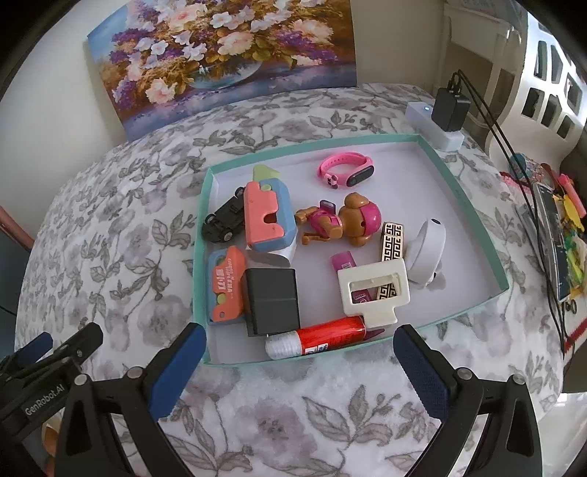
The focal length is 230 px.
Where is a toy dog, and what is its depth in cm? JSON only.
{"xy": [357, 221], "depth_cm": 18.8}
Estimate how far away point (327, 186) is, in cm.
25.1
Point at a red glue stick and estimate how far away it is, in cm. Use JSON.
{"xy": [343, 332], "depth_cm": 15.7}
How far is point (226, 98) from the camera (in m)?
0.395
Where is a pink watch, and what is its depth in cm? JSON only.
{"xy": [363, 171], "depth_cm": 23.4}
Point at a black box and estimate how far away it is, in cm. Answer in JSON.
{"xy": [270, 290], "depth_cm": 16.9}
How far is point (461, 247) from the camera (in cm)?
20.0
